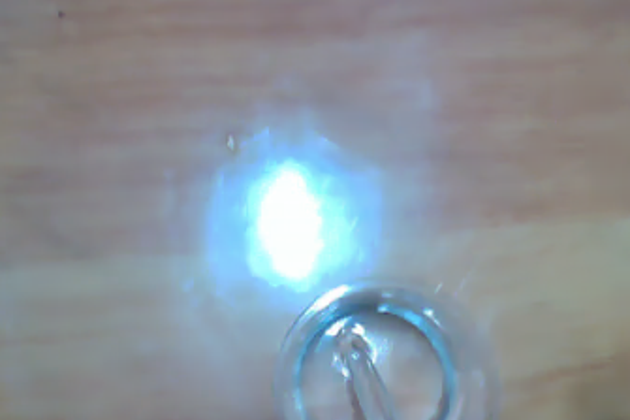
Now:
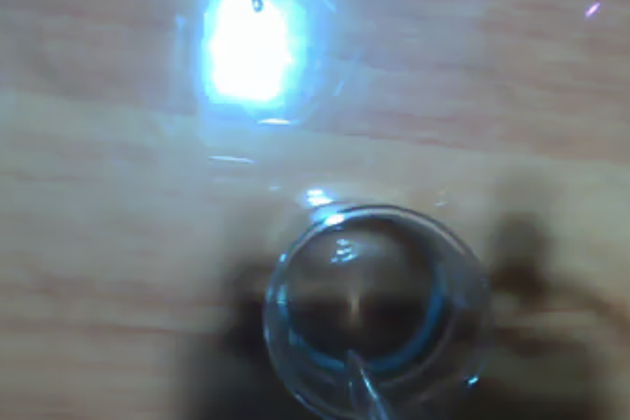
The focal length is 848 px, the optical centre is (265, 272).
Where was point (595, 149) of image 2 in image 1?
[572, 211]
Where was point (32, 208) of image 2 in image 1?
[56, 366]
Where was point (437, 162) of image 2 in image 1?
[427, 251]
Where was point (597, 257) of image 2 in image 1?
[603, 310]
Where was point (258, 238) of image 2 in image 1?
[273, 354]
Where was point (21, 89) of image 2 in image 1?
[32, 259]
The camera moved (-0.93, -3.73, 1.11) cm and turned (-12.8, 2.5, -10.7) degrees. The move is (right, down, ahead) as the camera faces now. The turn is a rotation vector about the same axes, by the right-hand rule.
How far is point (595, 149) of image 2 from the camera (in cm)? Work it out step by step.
Same point in image 1: (572, 211)
Lens distortion: small
Corrected for the turn = (572, 211) rotated by (12.8, -2.5, 10.7) degrees = (564, 75)
Disparity in y = 75 - 149 = -74 px
Pixels from centre = 75 - 272 = -197 px
Depth = (focal length * move down - pixels from centre * move ahead) / disparity = (848 * (-3.73) - (-197) * 1.11) / (-74) = (-3163.04 - (-218.67)) / (-74) = -2944.37 / (-74) = 39.8 cm
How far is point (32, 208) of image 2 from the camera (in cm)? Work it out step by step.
Same point in image 1: (56, 366)
Lens distortion: small
Corrected for the turn = (56, 366) rotated by (12.8, -2.5, 10.7) degrees = (19, 132)
Disparity in y = 132 - 208 = -76 px
Pixels from centre = 132 - 272 = -140 px
Depth = (focal length * move down - pixels from centre * move ahead) / disparity = (848 * (-3.73) - (-140) * 1.11) / (-76) = (-3163.04 - (-155.4)) / (-76) = -3007.64 / (-76) = 39.6 cm
